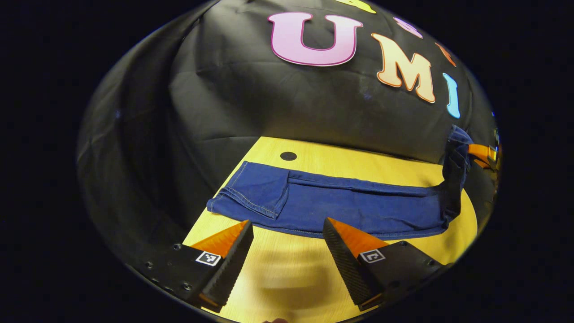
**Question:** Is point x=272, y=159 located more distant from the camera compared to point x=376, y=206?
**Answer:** yes

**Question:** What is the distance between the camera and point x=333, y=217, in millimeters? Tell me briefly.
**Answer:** From the viewpoint of this photo, point x=333, y=217 is 241 millimeters away.

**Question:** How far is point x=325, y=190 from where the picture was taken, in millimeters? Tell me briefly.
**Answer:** Point x=325, y=190 sits 304 millimeters from the camera.

